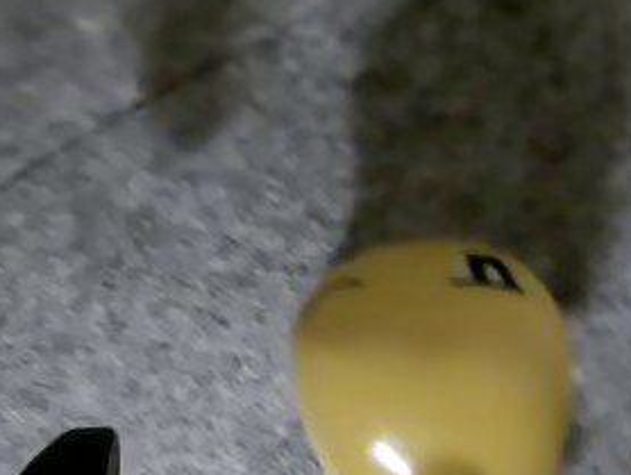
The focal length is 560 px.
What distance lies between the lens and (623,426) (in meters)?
0.18

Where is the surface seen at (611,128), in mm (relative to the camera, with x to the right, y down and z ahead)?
(64, -24, 141)

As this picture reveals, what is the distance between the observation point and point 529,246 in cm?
15.0

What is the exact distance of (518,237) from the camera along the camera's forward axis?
5.81 inches

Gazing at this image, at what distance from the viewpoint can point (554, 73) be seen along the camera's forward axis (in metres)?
0.13

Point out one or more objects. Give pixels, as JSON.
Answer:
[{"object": "egg sudhi", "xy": [436, 410]}]

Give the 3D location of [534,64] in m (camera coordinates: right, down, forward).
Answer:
(0.044, -0.036, 0.130)

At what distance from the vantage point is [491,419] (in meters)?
0.10

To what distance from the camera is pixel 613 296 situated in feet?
0.53

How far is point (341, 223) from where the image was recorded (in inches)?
5.30

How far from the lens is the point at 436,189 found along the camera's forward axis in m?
0.14
